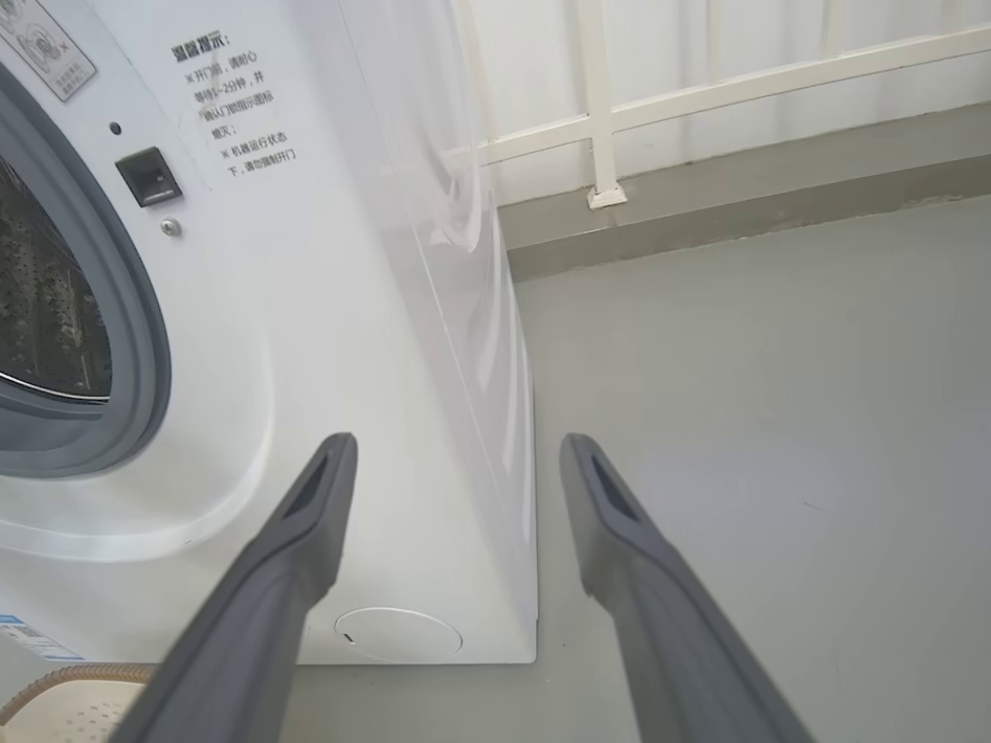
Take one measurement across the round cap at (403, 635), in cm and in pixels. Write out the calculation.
True span ≈ 10.4 cm
Edges: (335, 628), (461, 642)
Span in the image = √((461 − 335)² + (642 − 628)²) = 127 px
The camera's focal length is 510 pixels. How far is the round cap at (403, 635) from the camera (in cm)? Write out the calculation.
Depth = focal length × true span / span in the image = 510 × 10.4 / 127 = 41.8 cm
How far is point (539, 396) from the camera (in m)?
0.728
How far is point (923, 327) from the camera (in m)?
0.630
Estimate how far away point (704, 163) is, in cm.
100.8
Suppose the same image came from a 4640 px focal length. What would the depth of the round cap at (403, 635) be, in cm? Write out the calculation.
Depth = focal length × true span / span in the image = 4640 × 10.4 / 127 = 380.0 cm
